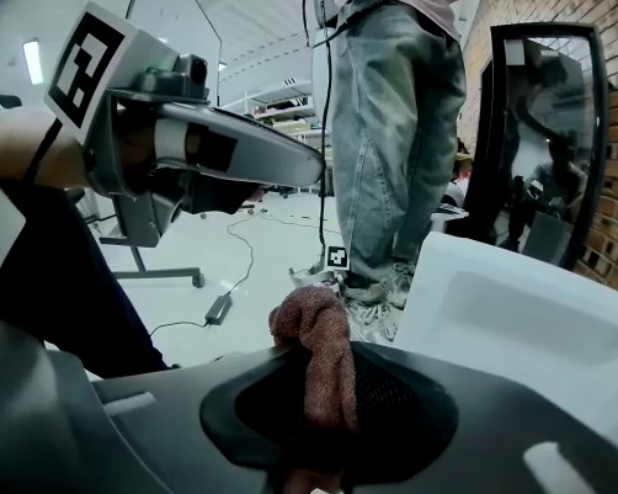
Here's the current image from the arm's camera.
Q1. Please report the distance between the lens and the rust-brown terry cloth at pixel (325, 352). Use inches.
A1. 3.5 in.

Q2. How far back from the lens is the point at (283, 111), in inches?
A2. 114.6 in.

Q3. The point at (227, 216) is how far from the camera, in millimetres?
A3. 1806 mm.

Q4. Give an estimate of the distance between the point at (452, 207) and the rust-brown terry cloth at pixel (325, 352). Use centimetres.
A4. 95.5 cm.

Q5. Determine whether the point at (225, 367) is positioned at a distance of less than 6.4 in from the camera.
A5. Yep.

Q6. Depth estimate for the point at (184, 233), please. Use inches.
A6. 54.9 in.

